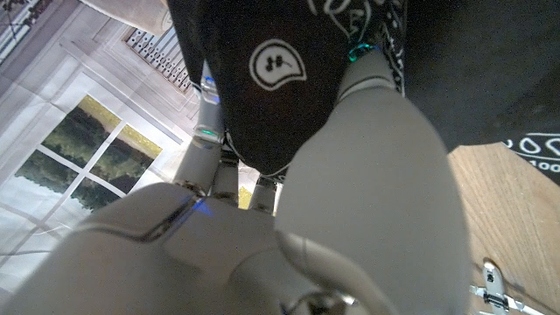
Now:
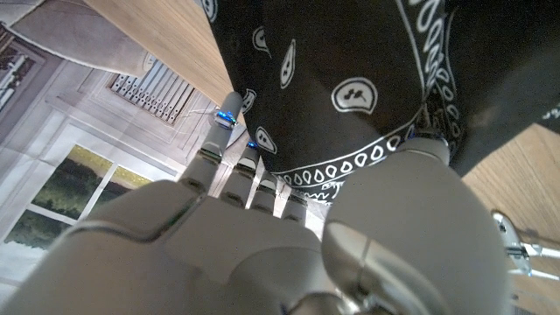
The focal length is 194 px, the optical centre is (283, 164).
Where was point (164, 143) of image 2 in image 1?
[173, 109]
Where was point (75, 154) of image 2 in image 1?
[86, 104]
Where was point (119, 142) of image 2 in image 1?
[129, 100]
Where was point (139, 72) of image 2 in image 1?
[157, 30]
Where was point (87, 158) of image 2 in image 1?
[96, 111]
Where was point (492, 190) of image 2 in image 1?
[490, 241]
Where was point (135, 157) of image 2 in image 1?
[143, 119]
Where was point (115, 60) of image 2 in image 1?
[133, 13]
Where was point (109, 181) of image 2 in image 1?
[116, 137]
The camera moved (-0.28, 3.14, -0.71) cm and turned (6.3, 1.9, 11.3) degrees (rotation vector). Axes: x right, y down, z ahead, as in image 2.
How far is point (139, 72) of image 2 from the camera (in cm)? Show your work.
In image 1: (157, 30)
Lens distortion: small, but non-square pixels can throw off triangulation
Depth by eye ≈ 43.3 cm
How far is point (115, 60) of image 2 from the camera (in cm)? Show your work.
In image 1: (133, 13)
Lens distortion: small, but non-square pixels can throw off triangulation
Depth by eye ≈ 40.8 cm
